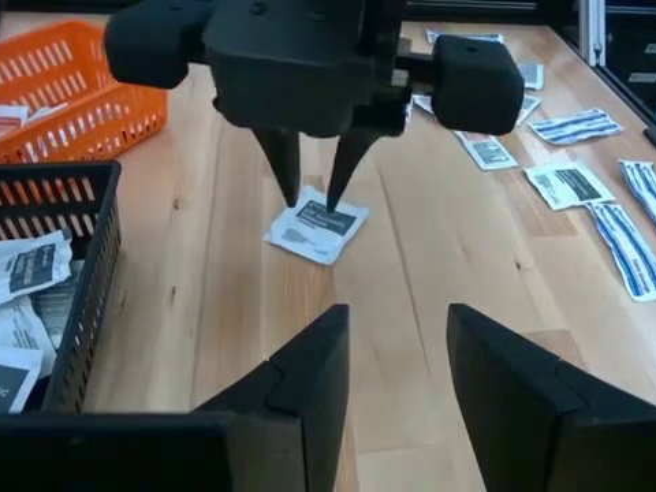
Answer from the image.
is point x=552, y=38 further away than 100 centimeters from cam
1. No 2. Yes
1
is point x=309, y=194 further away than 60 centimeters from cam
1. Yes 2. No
2
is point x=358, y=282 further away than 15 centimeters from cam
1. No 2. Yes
2
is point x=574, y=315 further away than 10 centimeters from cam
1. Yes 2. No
1
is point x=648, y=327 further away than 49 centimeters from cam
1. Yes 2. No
2
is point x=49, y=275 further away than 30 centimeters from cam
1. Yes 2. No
2
